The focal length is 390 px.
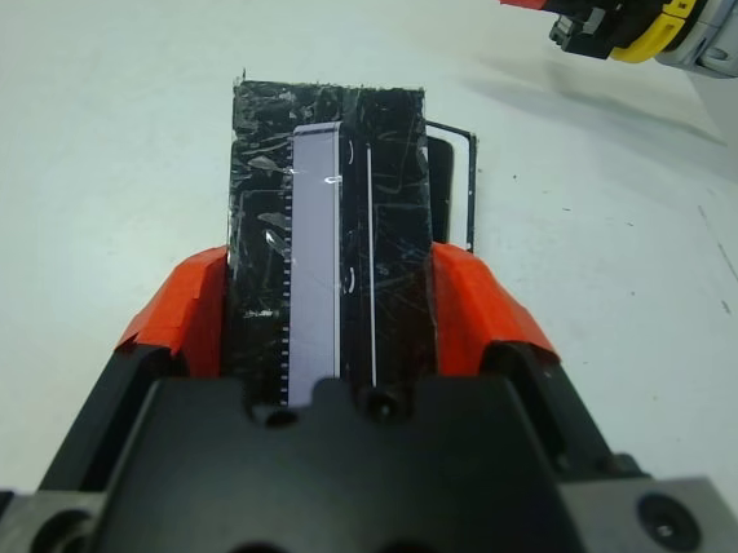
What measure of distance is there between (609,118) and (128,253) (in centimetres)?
33.3

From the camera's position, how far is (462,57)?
12.80 inches

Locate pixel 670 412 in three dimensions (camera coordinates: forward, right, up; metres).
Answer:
(0.161, 0.118, -0.054)

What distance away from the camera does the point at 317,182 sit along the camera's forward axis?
0.12 meters

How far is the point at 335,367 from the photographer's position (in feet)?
0.33

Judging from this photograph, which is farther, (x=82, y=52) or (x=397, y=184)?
(x=82, y=52)

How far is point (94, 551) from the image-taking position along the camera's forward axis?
38 millimetres

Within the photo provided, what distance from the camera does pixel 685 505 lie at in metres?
0.05

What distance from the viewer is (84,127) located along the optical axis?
18.6 centimetres

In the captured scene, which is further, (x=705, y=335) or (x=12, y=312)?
(x=705, y=335)

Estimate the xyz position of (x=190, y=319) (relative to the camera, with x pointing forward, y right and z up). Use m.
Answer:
(0.082, -0.039, -0.010)

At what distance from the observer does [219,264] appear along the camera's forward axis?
0.10 m

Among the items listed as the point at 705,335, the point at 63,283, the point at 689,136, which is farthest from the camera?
the point at 689,136

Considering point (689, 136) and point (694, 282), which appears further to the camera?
point (689, 136)

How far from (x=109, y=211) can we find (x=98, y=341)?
0.210 feet

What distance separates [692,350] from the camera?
0.602 ft

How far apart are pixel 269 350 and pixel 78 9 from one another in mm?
302

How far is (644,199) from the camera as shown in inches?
9.84

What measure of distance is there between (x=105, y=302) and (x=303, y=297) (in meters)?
0.09

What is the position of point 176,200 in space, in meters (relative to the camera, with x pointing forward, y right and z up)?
(0.172, -0.088, 0.035)

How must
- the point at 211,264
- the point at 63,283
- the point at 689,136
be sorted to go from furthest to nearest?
1. the point at 689,136
2. the point at 63,283
3. the point at 211,264

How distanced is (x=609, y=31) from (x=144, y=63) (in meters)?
0.28

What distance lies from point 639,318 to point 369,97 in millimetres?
157
